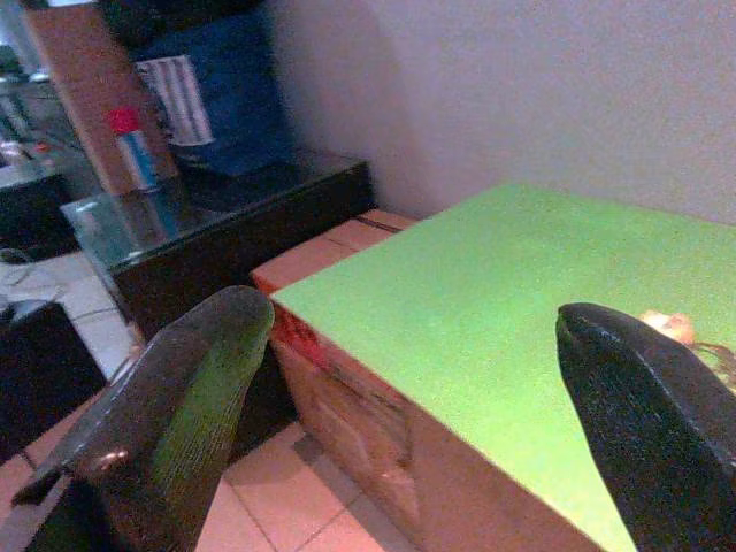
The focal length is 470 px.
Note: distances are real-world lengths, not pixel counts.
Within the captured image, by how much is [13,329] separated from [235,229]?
649 mm

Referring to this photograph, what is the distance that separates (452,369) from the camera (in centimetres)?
41.1

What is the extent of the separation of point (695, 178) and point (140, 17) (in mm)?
935

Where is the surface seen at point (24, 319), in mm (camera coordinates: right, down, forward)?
(-798, 94, 1067)

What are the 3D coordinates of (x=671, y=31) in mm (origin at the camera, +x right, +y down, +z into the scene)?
(319, -264, 499)

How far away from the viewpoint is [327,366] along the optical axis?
2.255 feet

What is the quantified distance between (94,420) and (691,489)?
8.0 cm

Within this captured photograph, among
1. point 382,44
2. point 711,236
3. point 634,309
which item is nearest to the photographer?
point 634,309

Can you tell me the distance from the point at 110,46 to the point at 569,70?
0.84m

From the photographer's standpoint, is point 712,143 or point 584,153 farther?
point 584,153

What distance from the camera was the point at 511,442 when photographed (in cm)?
33.9

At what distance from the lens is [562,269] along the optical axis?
524 millimetres

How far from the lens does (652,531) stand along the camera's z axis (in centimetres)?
7.2

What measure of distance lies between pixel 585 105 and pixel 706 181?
0.553ft

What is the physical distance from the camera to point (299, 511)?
873 millimetres

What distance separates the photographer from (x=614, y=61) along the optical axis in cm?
55.2

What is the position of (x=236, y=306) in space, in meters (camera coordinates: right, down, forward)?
(-0.026, 0.005, 0.090)

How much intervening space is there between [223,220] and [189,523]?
2.551 feet

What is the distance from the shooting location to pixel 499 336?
0.44 metres

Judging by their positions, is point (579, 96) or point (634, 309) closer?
point (634, 309)

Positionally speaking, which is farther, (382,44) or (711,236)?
(382,44)

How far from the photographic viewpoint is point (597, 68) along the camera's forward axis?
570 mm

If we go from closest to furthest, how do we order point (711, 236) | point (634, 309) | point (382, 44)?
point (634, 309)
point (711, 236)
point (382, 44)
